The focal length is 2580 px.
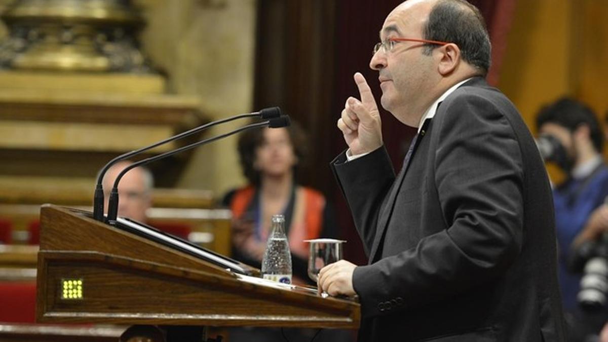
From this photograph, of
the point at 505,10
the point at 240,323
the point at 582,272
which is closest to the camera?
the point at 240,323

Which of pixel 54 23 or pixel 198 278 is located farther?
pixel 54 23

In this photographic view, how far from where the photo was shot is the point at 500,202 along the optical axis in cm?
493

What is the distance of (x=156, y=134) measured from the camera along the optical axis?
1363 cm

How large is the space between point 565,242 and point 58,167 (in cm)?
374

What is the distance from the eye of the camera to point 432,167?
17.2ft

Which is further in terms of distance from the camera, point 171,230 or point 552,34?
point 552,34

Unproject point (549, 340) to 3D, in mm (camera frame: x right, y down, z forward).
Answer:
(491, 339, 5160)

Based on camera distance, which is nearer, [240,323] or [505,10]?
[240,323]

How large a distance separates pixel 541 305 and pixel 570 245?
6113 mm

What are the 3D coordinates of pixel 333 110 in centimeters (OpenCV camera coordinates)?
(15, -32, 1343)

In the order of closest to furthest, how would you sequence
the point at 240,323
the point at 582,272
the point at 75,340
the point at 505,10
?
the point at 240,323 < the point at 75,340 < the point at 582,272 < the point at 505,10

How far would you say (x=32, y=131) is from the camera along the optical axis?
13695 mm

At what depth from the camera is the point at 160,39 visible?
14.4m

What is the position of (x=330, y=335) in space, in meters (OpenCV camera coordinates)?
(0.10, 0.63, 9.88)

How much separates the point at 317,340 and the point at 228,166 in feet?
21.3

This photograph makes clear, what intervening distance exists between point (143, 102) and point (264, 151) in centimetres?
196

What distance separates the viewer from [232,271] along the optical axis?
17.5 ft

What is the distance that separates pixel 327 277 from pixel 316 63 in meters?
8.33

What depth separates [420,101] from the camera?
5512mm

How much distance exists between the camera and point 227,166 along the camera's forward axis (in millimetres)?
14445

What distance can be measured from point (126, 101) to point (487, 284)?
840 centimetres

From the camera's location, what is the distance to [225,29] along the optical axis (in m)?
14.5
